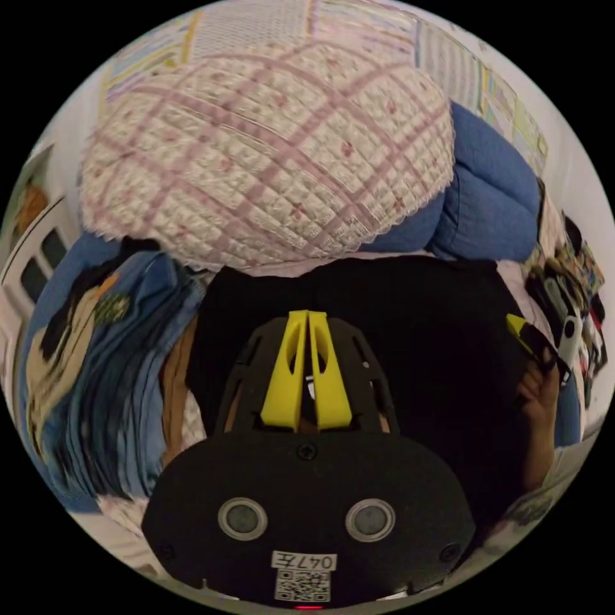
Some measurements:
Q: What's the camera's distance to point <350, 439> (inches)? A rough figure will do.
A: 2 inches
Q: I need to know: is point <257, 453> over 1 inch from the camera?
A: yes
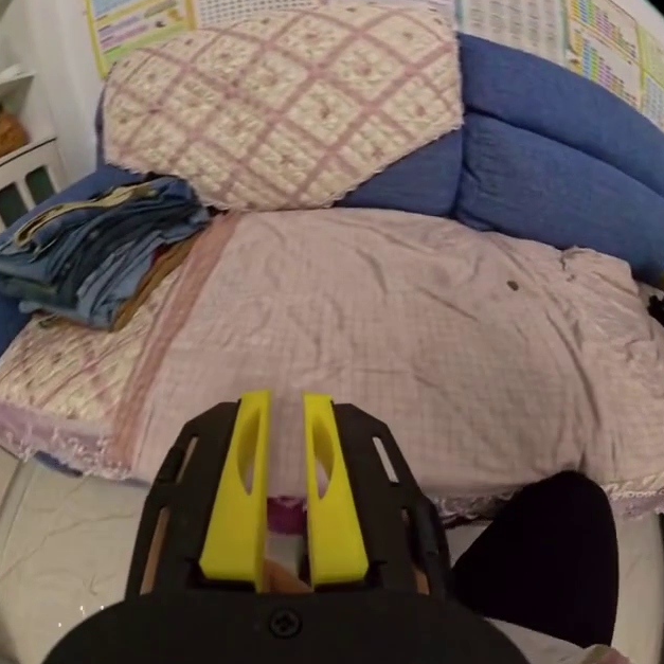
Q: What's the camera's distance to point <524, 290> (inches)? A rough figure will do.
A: 32 inches
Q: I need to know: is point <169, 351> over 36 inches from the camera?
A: no
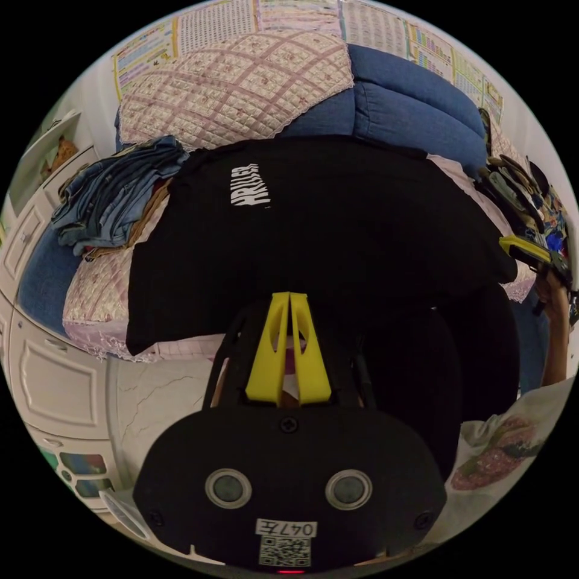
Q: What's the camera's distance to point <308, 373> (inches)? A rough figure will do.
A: 3 inches
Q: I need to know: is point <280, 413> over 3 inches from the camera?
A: no
